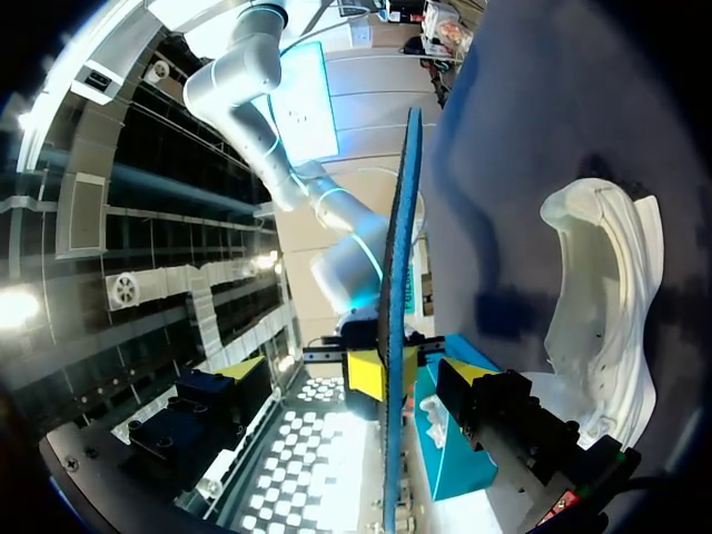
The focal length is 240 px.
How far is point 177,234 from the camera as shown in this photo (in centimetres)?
428.9

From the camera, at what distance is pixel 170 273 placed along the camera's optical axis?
3878 millimetres

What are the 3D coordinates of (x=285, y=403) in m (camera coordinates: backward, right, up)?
(-6.602, -2.236, -4.250)

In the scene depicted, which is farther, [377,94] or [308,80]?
[377,94]

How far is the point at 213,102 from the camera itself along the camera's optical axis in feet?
0.938

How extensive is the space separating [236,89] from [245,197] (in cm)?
762.2

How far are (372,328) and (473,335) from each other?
0.429 meters

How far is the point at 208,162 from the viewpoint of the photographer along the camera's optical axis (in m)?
5.020

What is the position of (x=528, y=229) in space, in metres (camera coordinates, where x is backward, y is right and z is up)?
(-0.278, 0.262, 0.064)

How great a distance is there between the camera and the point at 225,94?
278 millimetres

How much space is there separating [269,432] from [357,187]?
6891 mm

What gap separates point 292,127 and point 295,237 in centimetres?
103.5

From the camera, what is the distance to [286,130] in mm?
1617

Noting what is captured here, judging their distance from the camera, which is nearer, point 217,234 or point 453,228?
point 453,228

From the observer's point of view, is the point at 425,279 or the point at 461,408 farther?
the point at 425,279

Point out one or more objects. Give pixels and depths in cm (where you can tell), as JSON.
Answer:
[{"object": "insole", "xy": [394, 278], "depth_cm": 9.1}, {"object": "shoe", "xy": [605, 300]}]

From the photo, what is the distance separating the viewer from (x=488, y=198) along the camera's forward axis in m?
0.391

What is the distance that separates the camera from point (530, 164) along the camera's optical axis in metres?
0.239
